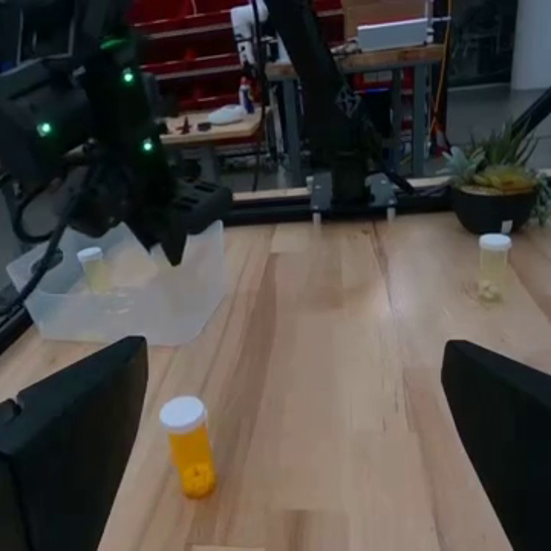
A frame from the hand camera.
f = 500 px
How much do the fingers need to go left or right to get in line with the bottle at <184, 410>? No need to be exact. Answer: 6 cm to the left.
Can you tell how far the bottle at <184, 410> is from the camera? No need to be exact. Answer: 29 cm.
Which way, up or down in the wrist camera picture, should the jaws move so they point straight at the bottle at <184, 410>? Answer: Down.
